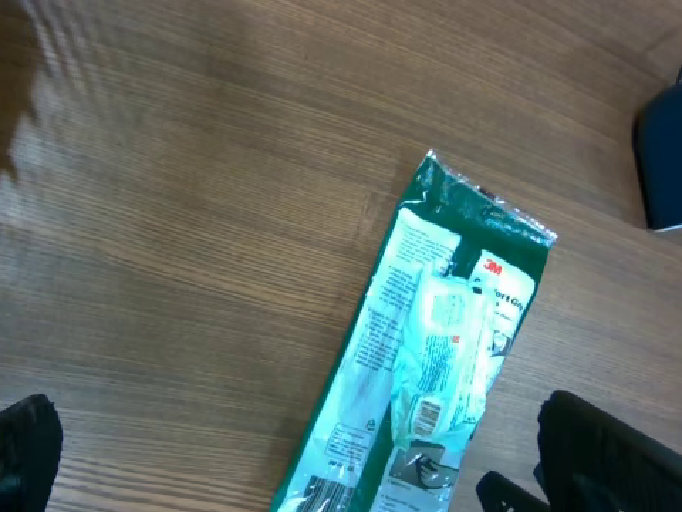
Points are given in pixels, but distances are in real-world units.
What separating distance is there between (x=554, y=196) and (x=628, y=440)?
1.156ft

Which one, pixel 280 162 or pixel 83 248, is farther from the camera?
pixel 280 162

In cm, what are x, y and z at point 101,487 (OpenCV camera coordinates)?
(-15.0, 14.4, 27.3)

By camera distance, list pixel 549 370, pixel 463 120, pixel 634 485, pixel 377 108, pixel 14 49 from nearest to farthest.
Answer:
pixel 634 485, pixel 14 49, pixel 377 108, pixel 463 120, pixel 549 370

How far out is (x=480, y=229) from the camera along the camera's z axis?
1.164 feet

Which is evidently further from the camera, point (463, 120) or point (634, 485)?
point (463, 120)

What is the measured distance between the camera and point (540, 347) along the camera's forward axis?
1.276 feet

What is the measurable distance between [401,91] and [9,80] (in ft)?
0.846

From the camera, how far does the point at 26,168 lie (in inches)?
10.18

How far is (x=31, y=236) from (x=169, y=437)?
0.151 meters

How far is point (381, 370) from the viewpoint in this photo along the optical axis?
12.87 inches

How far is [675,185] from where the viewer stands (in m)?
0.391

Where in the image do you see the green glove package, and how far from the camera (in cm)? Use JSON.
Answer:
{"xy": [414, 356], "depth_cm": 30.9}

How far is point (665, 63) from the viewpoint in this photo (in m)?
0.437

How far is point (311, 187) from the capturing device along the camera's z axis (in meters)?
0.321

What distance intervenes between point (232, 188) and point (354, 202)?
0.286 ft

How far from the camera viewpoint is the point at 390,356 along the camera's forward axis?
33.0 cm

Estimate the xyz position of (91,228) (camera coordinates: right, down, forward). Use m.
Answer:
(-0.154, -0.017, 0.271)
